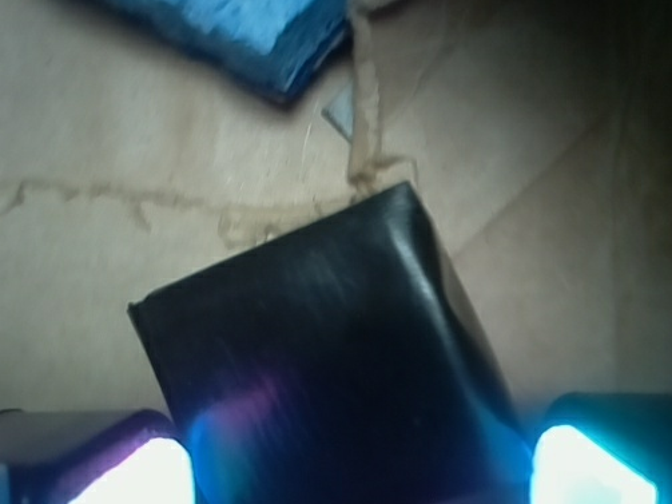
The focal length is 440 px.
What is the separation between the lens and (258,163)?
85mm

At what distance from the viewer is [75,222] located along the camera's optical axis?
8.1cm

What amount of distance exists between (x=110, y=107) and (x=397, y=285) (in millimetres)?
64

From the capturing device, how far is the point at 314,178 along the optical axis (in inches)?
3.38

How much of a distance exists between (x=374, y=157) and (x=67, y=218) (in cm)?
5.8

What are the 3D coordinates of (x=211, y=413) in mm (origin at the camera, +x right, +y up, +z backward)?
(-21, -27, -71)

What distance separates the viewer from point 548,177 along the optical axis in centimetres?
8.6

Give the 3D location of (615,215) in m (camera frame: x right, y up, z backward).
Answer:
(0.055, 0.007, -0.085)

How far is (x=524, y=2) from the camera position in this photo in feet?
0.290

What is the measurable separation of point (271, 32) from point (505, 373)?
0.071 m

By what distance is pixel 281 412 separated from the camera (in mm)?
69

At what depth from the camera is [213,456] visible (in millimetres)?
71

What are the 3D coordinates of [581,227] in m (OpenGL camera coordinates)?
(0.048, 0.005, -0.085)

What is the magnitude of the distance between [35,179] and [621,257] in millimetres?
114

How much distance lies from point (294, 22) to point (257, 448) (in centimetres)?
6.7

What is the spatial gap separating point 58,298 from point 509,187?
88 millimetres

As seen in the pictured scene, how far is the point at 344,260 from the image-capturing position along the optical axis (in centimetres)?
6.9

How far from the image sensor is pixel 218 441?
0.232ft
